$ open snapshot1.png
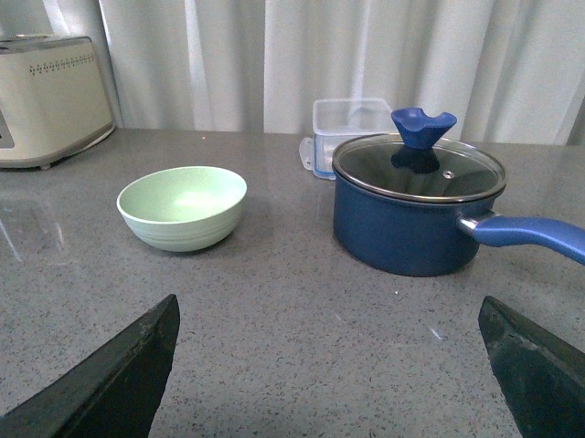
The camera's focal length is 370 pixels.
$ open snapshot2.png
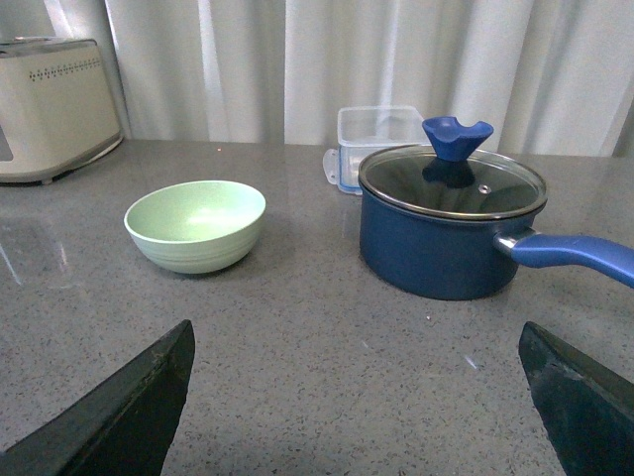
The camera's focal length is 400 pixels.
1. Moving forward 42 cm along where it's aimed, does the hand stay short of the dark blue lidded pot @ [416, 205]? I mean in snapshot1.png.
no
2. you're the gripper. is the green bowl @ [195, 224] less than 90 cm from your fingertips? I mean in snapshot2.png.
yes
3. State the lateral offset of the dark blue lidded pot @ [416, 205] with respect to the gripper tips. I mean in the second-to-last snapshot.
9.5 cm to the right
